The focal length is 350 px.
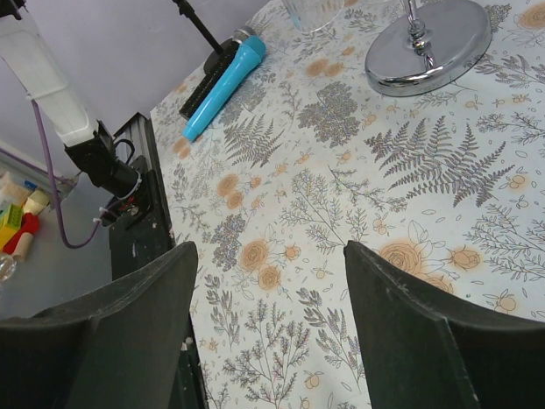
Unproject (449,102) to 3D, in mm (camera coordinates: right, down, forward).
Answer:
(193, -112, 372)

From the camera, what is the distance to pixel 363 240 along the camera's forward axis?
0.344m

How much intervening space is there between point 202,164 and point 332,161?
257 millimetres

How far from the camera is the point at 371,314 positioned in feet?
0.366

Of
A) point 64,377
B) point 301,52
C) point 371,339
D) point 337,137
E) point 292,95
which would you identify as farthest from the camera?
point 301,52

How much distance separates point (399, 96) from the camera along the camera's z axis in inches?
16.41

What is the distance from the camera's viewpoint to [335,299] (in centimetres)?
32.8

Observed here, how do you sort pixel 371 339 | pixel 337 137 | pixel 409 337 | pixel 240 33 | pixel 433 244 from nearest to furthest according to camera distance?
1. pixel 409 337
2. pixel 371 339
3. pixel 433 244
4. pixel 337 137
5. pixel 240 33

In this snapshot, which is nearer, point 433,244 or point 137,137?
point 433,244

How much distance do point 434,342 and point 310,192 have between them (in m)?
0.352

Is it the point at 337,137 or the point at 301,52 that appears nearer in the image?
the point at 337,137

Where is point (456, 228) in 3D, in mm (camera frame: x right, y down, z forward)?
(161, 21, 298)

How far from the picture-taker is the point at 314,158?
44.6 cm

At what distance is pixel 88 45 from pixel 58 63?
0.307 meters

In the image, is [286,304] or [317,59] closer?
[286,304]

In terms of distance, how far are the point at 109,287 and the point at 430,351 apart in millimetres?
81

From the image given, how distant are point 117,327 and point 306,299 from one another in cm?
28.6

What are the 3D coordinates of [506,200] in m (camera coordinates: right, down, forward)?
(0.197, -0.004, 0.287)

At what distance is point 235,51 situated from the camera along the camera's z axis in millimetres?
681

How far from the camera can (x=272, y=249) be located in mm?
404

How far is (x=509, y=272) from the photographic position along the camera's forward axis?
0.259 meters

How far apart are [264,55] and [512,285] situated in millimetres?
572

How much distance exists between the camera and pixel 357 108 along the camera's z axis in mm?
448
